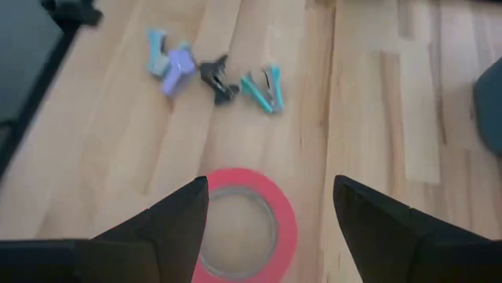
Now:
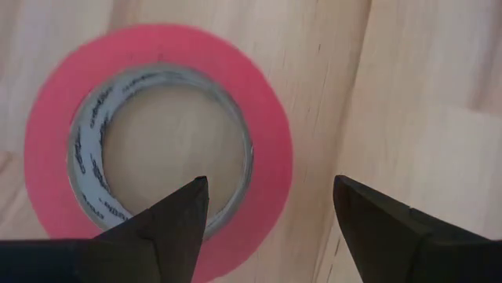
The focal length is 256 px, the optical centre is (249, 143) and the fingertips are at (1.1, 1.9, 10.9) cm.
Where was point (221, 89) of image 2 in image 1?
[259, 195]
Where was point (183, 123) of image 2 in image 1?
[237, 214]
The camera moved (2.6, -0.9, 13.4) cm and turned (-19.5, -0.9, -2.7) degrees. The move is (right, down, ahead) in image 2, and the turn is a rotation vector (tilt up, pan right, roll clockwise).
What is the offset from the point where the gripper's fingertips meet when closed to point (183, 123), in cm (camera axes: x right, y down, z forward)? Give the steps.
In image 1: (237, 214)
Lens distortion: small
With the camera's turn undone = (237, 214) rotated by (19.5, 0.9, 2.7) degrees = (240, 125)
Disparity in x = 240 - 183 = 57 px
Pixels from centre = 240 - 249 = -9 px
Depth = (focal length * move right - pixels from centre * move ahead) / disparity = (256 * 2.6 - (-9) * 13.4) / 57 = (665.6 - (-120.6)) / 57 = 786.2 / 57 = 13.8 cm
Right of the camera = (x - centre x) * depth / focal length = (183 - 249) * 13.8 / 256 = -3.6 cm
Down from the camera = (y - centre y) * depth / focal length = (123 - 143) * 13.8 / 256 = -1.1 cm
Offset = (right, down, depth) - fingertips = (-3.6, -1.1, 13.8) - (1.1, 1.9, 10.9) = (-4.7, -3.0, 2.9) cm
Would the fingertips close on that exact spot? no
